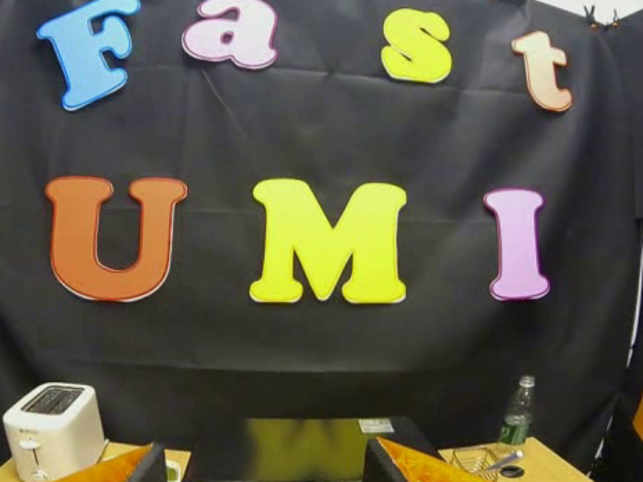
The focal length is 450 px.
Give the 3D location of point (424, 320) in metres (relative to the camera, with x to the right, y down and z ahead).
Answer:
(0.208, 0.177, 0.853)

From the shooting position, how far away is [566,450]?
888 mm

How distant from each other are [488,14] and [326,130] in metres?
0.61

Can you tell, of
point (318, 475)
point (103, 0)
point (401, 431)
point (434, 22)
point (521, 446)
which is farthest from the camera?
point (434, 22)

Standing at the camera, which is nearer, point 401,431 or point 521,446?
point 401,431

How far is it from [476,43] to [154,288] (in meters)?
0.96

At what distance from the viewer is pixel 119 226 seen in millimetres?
787

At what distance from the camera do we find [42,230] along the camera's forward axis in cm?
75.1

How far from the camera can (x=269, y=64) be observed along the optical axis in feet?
2.79

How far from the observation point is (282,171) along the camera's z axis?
2.760 ft

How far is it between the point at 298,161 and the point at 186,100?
0.27 meters

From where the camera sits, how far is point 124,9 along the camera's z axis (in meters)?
0.80

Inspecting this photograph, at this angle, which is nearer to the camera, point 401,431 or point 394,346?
point 401,431

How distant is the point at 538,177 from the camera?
3.000 feet

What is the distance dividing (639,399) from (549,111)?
0.84 metres

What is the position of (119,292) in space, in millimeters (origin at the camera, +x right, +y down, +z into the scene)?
(-382, 111, 774)

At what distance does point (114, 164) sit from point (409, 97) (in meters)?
0.63

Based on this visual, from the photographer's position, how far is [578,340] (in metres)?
0.89

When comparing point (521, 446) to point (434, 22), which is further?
point (434, 22)

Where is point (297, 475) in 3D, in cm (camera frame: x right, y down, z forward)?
(-2.0, 27.9, 40.4)

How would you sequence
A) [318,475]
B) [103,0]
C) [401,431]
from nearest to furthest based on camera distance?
[318,475], [401,431], [103,0]

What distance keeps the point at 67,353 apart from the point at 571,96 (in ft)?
4.43

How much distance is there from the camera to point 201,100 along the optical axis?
82.9 cm
